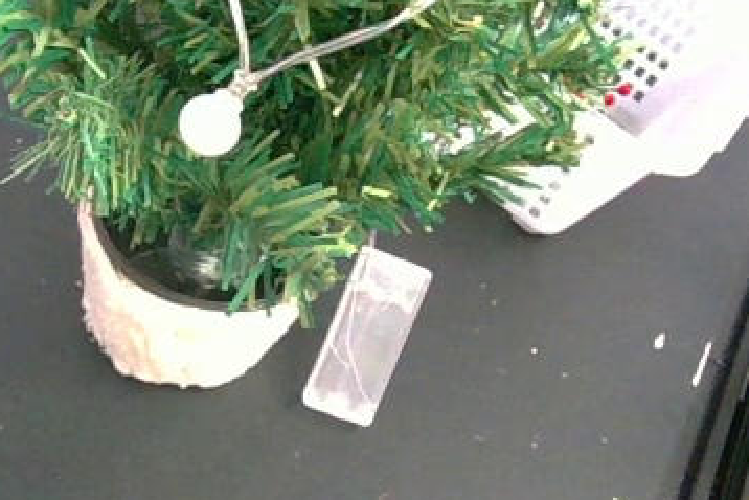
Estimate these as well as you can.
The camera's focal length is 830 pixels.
range to the white pot at pixel (160,335): 321mm
estimated width of the white ball at pixel (212,116): 15mm
the white ball at pixel (212,116) distance from viewpoint: 204mm
